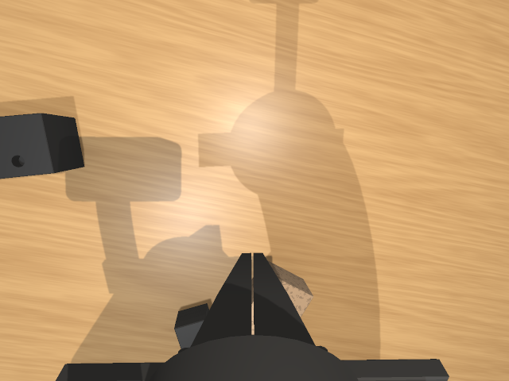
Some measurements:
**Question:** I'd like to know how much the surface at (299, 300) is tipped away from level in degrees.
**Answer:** about 0°

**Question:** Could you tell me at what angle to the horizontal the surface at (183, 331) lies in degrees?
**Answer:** about 1°

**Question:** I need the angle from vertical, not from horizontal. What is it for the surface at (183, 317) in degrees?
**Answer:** about 0°

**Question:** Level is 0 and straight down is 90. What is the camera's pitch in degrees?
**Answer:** about 79°

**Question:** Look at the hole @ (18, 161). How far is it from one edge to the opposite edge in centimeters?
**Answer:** about 0.9 cm

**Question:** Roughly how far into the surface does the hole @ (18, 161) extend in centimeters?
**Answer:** about 0.8 cm

